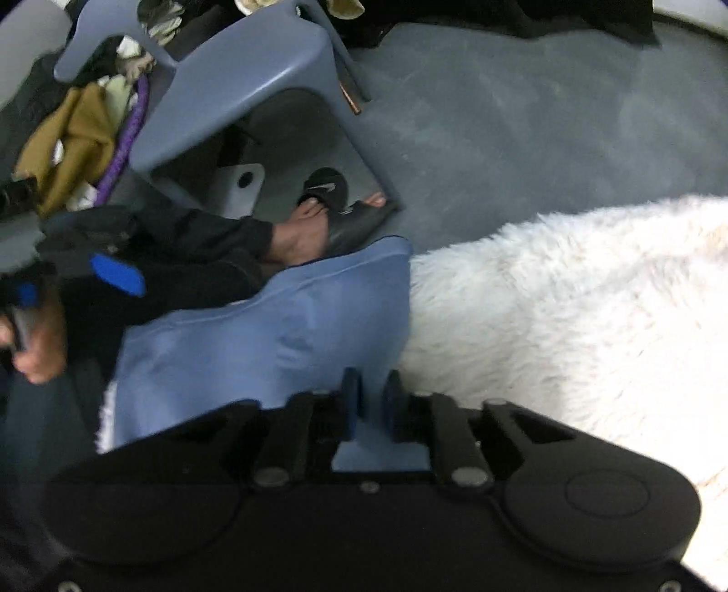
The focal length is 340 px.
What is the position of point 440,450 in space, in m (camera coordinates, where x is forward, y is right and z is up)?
(0.066, 0.015, -0.031)

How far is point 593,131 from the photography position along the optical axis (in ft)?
2.67

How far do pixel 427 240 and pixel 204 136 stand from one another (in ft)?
2.19

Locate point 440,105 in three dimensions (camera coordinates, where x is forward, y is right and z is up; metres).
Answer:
(1.032, 0.254, 0.695)

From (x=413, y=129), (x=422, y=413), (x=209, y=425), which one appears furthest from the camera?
(x=413, y=129)

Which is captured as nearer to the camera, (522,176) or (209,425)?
(209,425)

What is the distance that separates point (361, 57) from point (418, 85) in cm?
38.2

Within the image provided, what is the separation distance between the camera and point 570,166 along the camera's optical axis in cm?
83.6

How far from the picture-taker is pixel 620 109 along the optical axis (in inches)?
30.54

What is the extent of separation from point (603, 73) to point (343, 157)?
1.06 metres

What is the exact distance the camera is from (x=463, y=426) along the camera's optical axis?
78 millimetres

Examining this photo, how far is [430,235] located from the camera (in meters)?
0.96

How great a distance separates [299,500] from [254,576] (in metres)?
0.02

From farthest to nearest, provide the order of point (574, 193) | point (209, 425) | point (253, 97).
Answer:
point (574, 193) → point (253, 97) → point (209, 425)

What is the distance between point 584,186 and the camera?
81.2cm

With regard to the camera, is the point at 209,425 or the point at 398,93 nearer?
the point at 209,425

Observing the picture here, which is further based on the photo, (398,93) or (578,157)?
(398,93)

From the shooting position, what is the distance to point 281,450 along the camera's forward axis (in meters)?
0.07

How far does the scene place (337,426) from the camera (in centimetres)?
9.4

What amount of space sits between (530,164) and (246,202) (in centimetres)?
97.2

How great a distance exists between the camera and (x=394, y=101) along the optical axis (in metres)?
1.10

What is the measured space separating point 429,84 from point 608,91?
0.68 m

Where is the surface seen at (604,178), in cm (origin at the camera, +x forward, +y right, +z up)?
(78.8, 71.1, 37.5)
